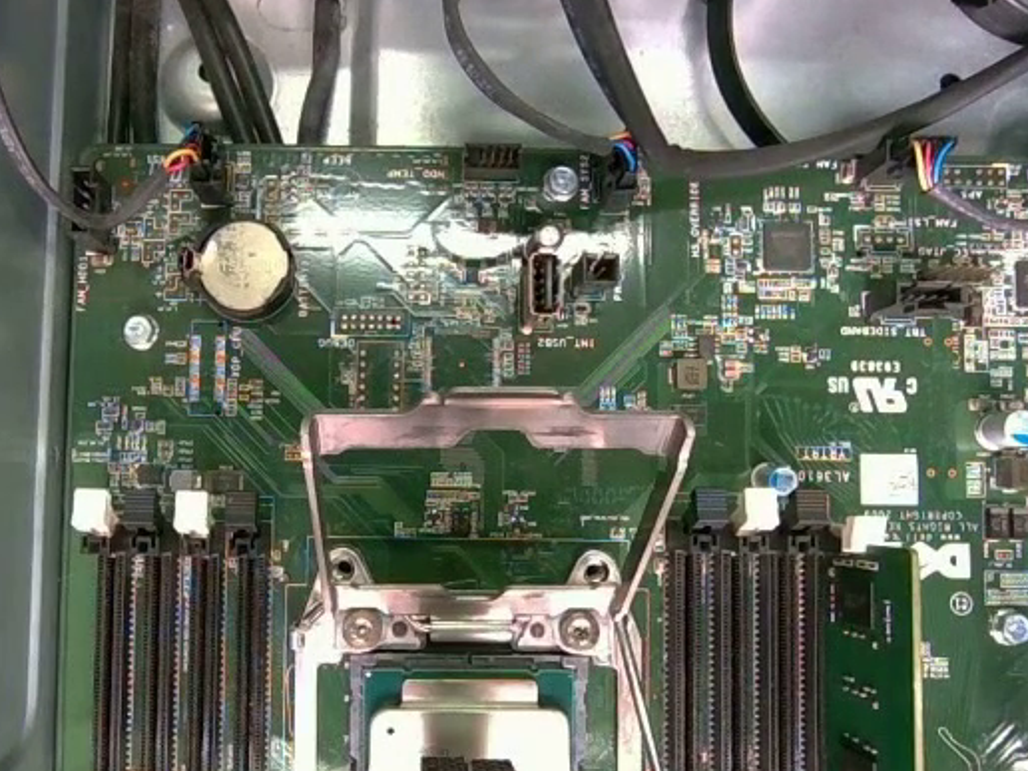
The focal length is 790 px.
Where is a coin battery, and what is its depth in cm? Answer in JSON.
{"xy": [246, 267], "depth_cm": 17.2}
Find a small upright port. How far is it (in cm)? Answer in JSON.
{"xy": [542, 285], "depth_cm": 16.6}
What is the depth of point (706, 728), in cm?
17.1
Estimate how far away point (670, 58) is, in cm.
19.6
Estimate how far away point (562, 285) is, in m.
0.178
